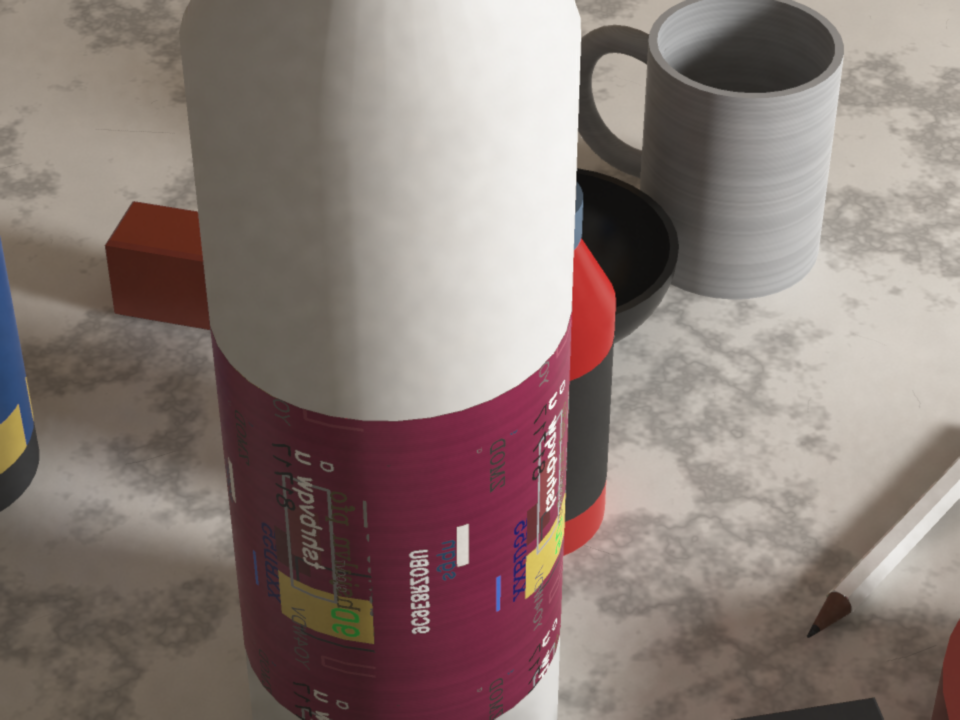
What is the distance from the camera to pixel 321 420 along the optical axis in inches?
19.65

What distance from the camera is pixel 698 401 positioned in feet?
2.400

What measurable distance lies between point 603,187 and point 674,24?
6.2 centimetres

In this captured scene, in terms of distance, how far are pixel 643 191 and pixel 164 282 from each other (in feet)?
0.563

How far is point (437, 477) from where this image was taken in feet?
1.673

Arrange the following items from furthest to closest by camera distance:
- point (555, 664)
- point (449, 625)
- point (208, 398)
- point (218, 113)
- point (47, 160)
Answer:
1. point (47, 160)
2. point (208, 398)
3. point (555, 664)
4. point (449, 625)
5. point (218, 113)

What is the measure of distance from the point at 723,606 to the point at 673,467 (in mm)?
62

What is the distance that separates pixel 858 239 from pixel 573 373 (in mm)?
208

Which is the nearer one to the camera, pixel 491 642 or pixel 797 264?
pixel 491 642

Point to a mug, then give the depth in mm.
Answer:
(728,143), 729 mm

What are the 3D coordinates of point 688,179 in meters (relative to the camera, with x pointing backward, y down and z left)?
(-0.745, -0.062, -0.071)

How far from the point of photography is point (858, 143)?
844 millimetres

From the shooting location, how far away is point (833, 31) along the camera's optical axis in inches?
29.38

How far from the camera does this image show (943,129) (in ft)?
2.790

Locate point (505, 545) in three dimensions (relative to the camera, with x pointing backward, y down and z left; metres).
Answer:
(-0.537, 0.046, -0.006)

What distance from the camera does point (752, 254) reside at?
2.490ft

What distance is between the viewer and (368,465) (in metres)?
0.505

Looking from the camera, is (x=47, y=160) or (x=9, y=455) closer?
(x=9, y=455)
